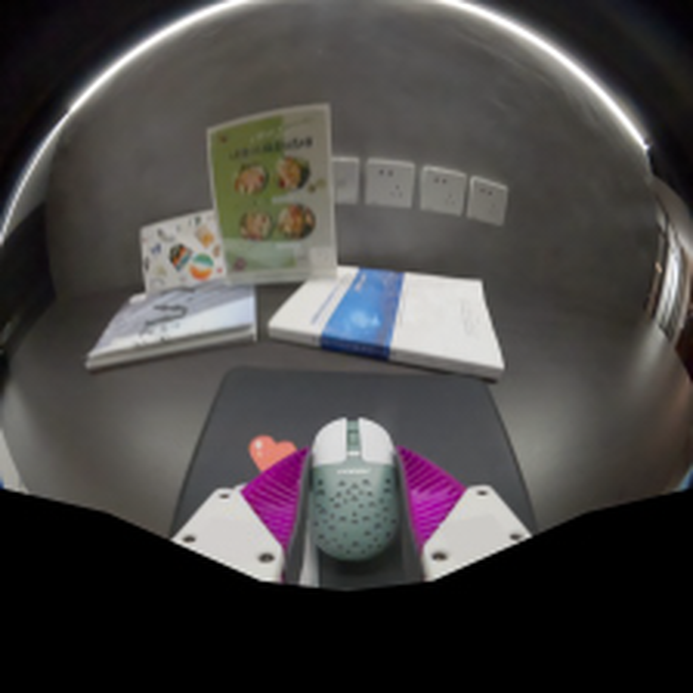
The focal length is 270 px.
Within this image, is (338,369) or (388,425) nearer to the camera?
(388,425)

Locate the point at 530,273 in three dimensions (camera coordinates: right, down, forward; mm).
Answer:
(435, -170, 516)

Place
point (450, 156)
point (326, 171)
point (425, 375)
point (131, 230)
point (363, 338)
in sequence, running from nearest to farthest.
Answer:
point (425, 375)
point (363, 338)
point (326, 171)
point (450, 156)
point (131, 230)

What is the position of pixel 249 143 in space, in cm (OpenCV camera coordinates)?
(-15.6, -32.2, 31.8)

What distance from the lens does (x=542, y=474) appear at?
187 millimetres

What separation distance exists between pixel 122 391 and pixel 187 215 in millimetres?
392

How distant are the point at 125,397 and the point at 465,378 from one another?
41.7 cm

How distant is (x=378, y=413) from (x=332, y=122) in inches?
18.93

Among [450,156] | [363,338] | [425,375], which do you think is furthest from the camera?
[450,156]

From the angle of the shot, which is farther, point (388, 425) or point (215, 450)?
point (388, 425)

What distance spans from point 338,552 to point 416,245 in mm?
515

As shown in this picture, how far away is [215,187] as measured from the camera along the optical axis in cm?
36.1

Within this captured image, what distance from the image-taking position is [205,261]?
474 millimetres

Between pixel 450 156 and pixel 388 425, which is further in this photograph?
pixel 450 156

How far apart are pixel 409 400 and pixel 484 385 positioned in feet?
0.325

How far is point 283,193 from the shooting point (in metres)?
0.376

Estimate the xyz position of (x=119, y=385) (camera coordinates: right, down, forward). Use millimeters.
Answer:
(-304, 53, 259)

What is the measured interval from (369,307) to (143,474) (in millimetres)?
346

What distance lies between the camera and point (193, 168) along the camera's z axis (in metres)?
0.390

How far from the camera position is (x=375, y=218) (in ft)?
1.540

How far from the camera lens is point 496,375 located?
0.292 meters

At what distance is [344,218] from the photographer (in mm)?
471

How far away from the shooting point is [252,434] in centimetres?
22.7
